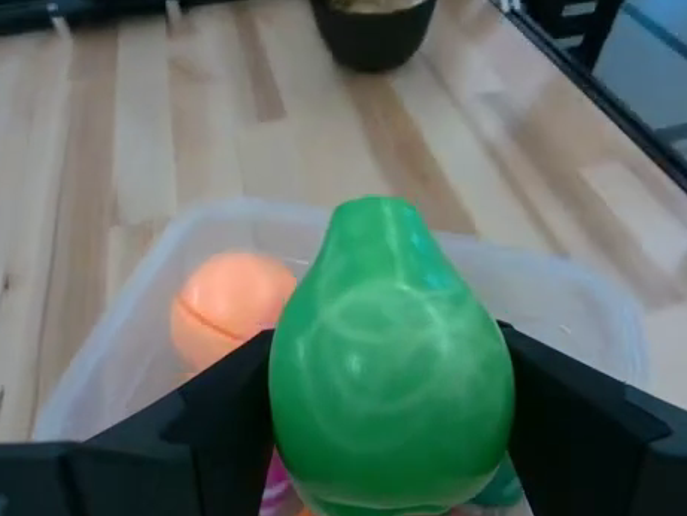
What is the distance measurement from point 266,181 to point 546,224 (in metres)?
0.18

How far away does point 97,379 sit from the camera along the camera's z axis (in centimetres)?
16.8

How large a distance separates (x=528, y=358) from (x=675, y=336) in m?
0.21

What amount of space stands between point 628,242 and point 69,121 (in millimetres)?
408

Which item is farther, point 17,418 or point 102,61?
point 102,61

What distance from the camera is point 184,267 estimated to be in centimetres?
19.3

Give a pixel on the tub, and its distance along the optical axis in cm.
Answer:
[568, 296], 26.5 cm

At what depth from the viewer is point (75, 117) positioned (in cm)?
38.1

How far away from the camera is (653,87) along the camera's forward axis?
186.9 centimetres

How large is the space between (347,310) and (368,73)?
37.3cm

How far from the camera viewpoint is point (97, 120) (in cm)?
37.7

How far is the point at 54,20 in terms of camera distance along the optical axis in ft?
1.50

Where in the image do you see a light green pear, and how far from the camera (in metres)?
(388, 381), 0.068 metres

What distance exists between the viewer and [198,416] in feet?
0.21

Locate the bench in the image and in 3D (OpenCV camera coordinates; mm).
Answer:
(5, 215), at (-223, -28, 313)

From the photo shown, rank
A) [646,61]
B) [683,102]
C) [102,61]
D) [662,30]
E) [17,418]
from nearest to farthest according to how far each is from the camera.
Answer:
[17,418], [102,61], [683,102], [646,61], [662,30]

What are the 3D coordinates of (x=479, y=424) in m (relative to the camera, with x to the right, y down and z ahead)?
(0.020, 0.025, 0.071)

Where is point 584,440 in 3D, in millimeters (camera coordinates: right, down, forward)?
(35, 26, 69)

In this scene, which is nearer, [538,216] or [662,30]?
[538,216]

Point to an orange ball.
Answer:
(228, 296)

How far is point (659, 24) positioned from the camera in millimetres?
2178
